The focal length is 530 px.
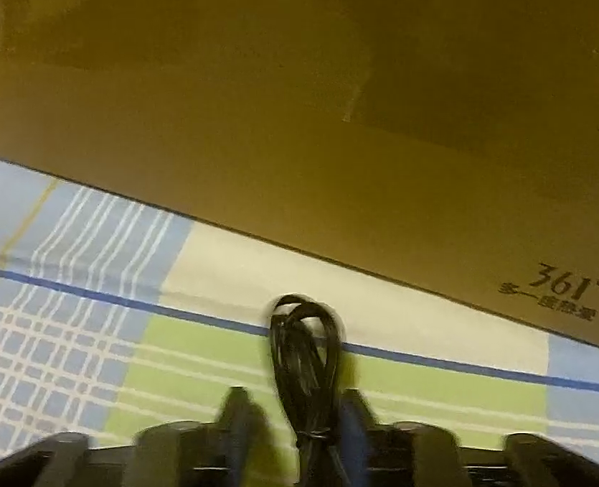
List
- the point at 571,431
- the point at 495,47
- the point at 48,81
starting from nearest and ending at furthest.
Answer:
the point at 495,47 < the point at 571,431 < the point at 48,81

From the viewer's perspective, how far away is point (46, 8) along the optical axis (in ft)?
0.499

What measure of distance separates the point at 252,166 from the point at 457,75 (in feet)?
0.254

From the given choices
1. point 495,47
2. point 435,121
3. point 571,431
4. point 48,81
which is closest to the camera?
point 495,47

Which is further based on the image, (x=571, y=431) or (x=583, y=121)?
(x=571, y=431)

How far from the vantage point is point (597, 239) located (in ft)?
0.467

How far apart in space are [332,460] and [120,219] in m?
0.138

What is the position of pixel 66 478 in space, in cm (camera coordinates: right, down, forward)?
(-3.6, 3.6, 7.1)

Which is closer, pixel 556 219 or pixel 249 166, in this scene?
pixel 556 219

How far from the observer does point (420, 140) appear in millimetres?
143

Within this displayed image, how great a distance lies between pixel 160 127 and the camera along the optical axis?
17.9 cm

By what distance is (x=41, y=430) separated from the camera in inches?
6.18

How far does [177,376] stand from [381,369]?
68mm

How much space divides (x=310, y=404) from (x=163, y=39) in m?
0.113

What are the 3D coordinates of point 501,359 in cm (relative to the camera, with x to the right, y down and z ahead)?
(7.2, 4.0, 17.7)

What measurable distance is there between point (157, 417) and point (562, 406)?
0.450ft

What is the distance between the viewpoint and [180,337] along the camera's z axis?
18.2 centimetres

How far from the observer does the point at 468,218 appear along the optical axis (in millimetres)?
158

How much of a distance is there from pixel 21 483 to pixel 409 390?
12.8 cm

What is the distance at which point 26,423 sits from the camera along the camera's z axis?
0.158m

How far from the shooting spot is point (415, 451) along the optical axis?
8.5 centimetres

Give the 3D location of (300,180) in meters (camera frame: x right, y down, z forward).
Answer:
(0.000, -0.020, 0.174)

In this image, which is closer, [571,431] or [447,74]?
[447,74]
